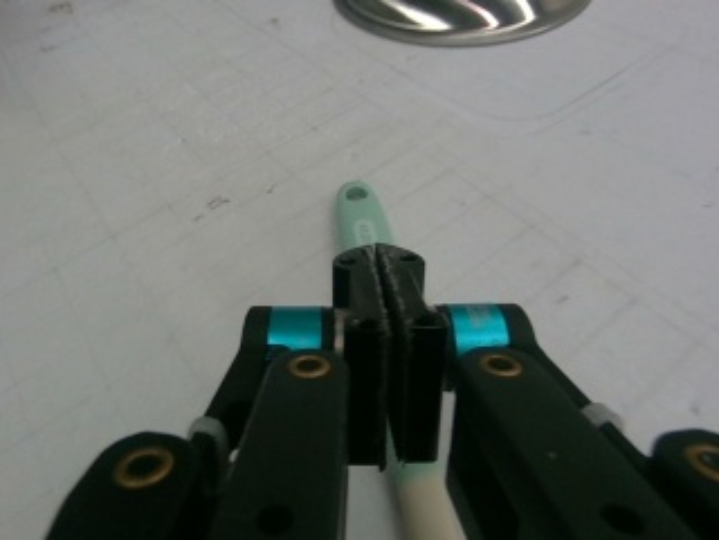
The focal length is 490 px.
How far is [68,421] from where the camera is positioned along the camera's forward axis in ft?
0.446

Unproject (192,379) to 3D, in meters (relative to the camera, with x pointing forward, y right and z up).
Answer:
(0.143, -0.050, -0.033)

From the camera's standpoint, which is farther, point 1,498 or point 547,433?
point 1,498

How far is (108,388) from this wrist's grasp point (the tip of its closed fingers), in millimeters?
87

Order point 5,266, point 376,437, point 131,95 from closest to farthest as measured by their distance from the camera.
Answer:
1. point 376,437
2. point 5,266
3. point 131,95

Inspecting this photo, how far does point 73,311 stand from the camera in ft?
0.524

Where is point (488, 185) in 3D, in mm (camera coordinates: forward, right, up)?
(186, 48, 31)

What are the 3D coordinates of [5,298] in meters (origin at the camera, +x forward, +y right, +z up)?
(0.164, -0.126, -0.010)

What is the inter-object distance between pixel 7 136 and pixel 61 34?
0.102 meters

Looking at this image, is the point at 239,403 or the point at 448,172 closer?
the point at 239,403

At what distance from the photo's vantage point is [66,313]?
0.521 feet

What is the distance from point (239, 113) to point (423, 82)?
0.087 metres

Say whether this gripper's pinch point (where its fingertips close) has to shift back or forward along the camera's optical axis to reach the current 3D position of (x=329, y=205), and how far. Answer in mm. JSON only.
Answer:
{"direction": "forward", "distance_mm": 71}

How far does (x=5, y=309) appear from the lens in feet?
0.529

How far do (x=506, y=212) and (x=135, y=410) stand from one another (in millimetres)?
138

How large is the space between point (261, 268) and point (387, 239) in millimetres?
44

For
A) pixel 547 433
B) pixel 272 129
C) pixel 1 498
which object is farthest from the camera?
pixel 272 129

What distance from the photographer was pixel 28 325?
0.515 ft

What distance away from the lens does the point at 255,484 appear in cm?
4.9

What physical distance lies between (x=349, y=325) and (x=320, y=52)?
214mm

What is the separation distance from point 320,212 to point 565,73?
13.6cm

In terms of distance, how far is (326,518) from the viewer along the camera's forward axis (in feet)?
0.150

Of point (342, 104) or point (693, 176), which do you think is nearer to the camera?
point (693, 176)

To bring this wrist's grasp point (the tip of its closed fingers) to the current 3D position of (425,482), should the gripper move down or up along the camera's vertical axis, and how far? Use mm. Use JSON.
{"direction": "down", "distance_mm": 41}

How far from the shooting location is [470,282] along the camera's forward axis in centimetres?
16.0

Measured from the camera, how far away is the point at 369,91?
22.9 cm

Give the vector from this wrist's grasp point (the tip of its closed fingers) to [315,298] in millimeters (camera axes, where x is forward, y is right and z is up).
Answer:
(46, -15, -3)
